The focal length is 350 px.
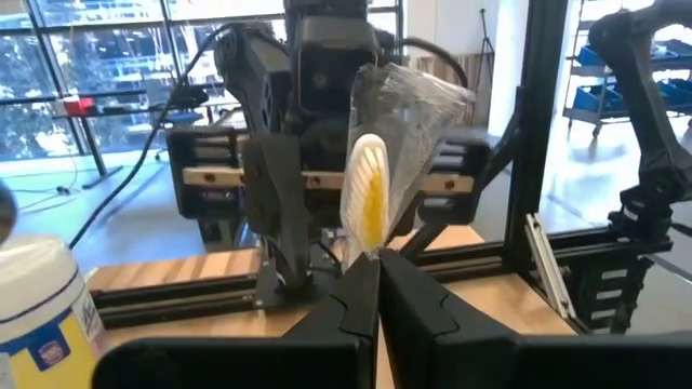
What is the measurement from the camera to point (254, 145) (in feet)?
0.599

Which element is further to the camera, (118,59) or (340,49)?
(118,59)

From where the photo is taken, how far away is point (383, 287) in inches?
3.43

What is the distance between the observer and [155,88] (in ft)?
12.532

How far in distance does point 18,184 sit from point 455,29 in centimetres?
545.2

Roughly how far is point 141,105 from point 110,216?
143.7 cm

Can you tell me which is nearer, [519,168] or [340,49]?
[340,49]

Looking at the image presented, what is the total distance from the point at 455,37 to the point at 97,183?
14.713 ft

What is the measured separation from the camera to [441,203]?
223 millimetres

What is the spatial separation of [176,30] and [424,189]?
4514mm

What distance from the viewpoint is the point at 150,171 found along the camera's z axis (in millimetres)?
4165

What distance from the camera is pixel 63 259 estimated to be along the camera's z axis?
31.4 cm

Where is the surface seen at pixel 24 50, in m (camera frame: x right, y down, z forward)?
(-3.493, -1.592, 3.741)

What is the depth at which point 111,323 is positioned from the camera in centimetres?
51.6

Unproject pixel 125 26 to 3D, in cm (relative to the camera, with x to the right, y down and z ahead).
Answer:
(-243.0, -187.5, 378.4)

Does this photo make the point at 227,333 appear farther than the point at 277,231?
Yes

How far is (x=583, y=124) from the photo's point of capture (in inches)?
165.17

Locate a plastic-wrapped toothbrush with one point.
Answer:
(366, 200)
